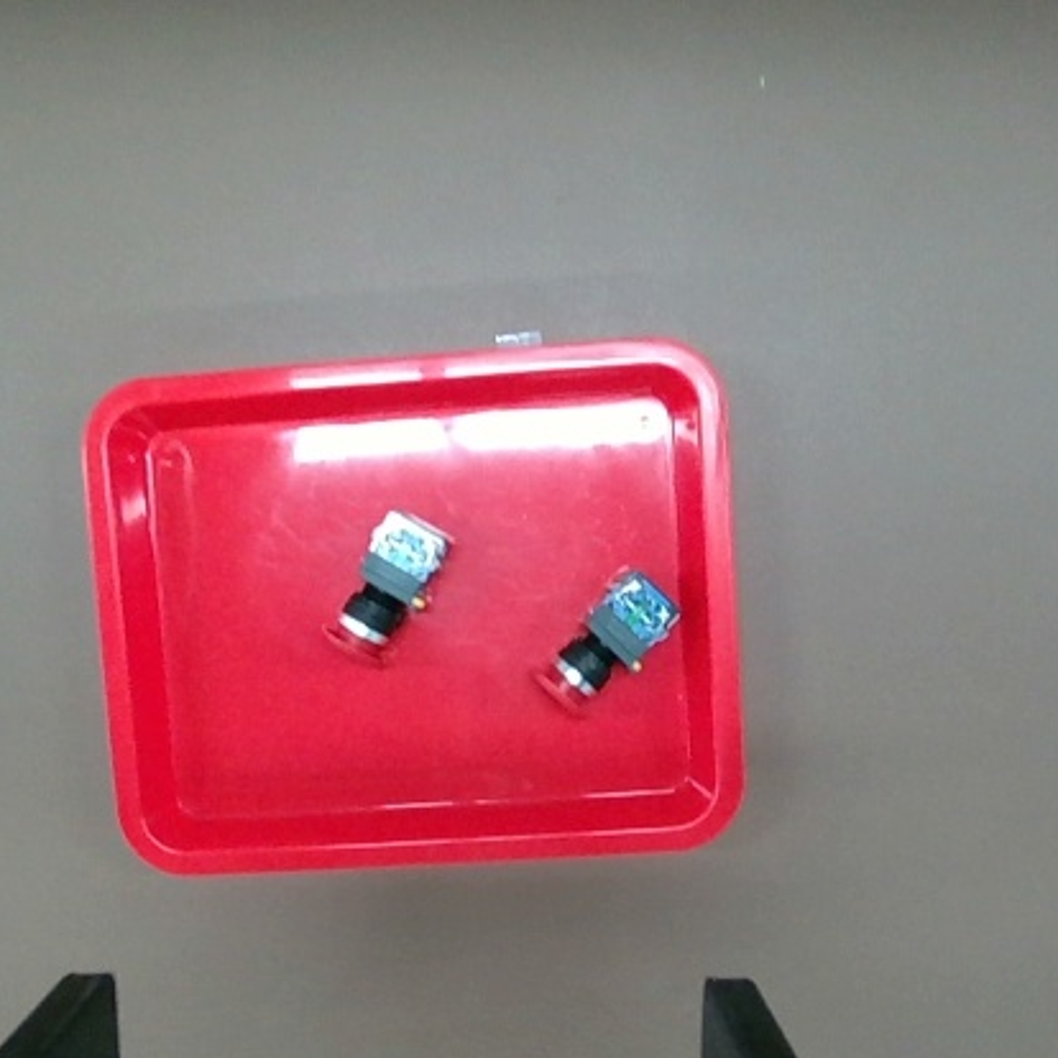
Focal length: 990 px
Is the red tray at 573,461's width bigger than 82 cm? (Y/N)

N

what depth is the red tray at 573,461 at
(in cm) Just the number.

53.1

